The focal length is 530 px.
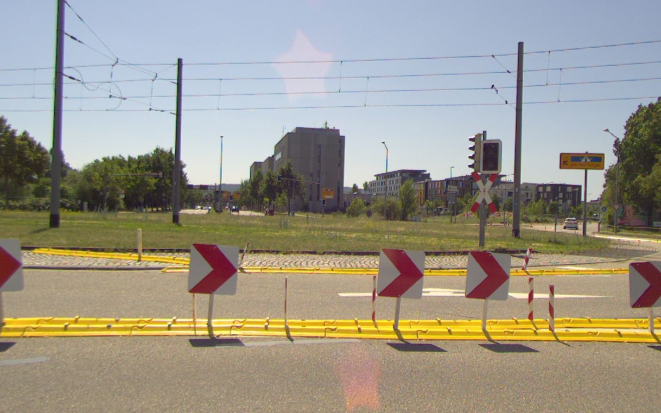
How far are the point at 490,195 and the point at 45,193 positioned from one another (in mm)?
74100

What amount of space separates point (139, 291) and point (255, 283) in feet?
7.14

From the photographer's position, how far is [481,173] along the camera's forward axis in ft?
53.2

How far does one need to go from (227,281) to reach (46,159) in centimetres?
6649

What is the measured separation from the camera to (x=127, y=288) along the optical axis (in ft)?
24.6

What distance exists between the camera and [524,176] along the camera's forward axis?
2407 cm

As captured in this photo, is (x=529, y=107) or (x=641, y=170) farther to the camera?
(x=641, y=170)

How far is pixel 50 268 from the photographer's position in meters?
5.54

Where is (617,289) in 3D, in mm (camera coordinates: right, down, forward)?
(4873, 1357, 8862)

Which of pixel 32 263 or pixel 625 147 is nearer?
pixel 32 263

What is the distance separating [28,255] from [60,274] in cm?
36

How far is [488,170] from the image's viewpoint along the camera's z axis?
1614 centimetres

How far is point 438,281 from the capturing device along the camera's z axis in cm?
588

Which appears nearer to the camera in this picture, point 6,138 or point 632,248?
point 632,248

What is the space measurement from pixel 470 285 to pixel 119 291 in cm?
527

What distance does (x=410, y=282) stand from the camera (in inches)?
232

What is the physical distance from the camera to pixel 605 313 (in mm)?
6510

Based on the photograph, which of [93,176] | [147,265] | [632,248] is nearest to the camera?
[147,265]

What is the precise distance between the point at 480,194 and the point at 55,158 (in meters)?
61.0

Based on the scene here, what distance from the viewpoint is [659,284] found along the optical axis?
6.05m

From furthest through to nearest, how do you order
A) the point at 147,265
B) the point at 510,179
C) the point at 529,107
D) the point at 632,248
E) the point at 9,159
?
1. the point at 9,159
2. the point at 529,107
3. the point at 632,248
4. the point at 510,179
5. the point at 147,265

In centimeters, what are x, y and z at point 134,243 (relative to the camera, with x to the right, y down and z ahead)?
(-432, 80, 1199)

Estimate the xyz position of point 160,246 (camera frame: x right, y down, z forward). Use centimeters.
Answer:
(-343, 79, 1100)
